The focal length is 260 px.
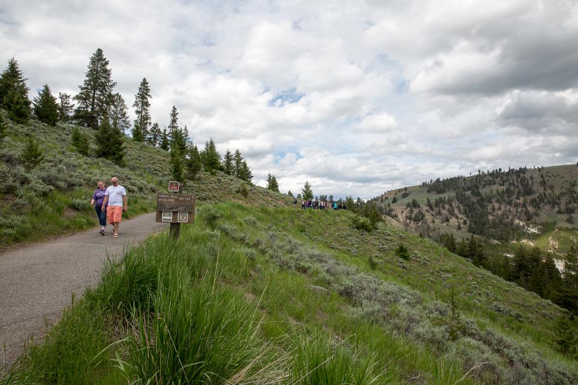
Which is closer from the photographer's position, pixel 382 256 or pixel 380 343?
pixel 380 343

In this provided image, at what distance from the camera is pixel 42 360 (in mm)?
2250

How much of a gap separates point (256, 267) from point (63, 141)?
28067mm

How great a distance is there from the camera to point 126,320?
9.73 feet

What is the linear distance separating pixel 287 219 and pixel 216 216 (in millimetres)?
10196

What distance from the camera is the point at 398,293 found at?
30.3ft

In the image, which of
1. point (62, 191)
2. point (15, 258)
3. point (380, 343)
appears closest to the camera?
point (380, 343)

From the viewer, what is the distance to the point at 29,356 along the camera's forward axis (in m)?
2.26

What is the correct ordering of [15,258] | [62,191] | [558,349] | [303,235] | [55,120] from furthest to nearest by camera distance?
[55,120]
[303,235]
[62,191]
[558,349]
[15,258]

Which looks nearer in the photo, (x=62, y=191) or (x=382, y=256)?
(x=62, y=191)

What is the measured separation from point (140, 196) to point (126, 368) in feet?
61.2

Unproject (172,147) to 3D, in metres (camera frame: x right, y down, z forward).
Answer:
(-20.27, -7.86, 45.91)

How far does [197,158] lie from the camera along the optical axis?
1177 inches

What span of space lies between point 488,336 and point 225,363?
7.86 m

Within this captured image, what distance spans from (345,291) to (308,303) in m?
2.26

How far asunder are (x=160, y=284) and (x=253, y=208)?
1744 cm

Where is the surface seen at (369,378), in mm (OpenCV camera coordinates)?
(633, 1455, 2062)

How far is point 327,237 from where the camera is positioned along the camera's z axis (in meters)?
20.2

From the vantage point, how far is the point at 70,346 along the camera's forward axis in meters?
2.39

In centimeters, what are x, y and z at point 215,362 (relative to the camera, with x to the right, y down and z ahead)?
(-52, 119, 186)

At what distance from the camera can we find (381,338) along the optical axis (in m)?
4.20

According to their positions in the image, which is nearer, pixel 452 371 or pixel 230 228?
pixel 452 371

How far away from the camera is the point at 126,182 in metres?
19.1
